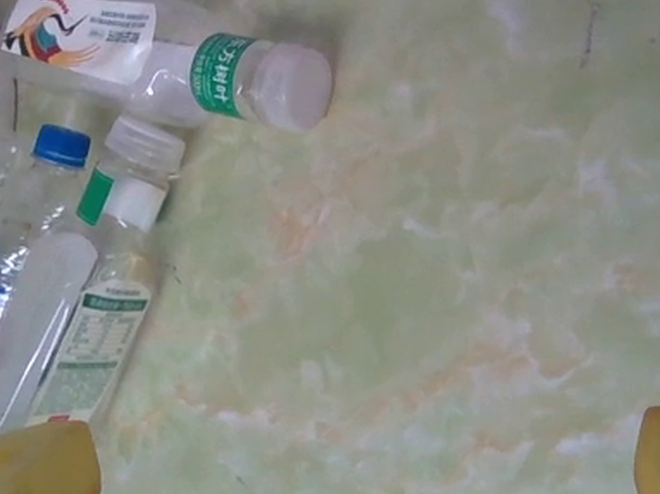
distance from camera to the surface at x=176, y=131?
0.39 m
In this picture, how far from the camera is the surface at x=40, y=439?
0.09 m
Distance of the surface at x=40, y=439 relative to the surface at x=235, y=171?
0.29 m
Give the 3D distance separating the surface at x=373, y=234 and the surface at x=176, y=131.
0.15 m
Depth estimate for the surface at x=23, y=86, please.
0.50 m
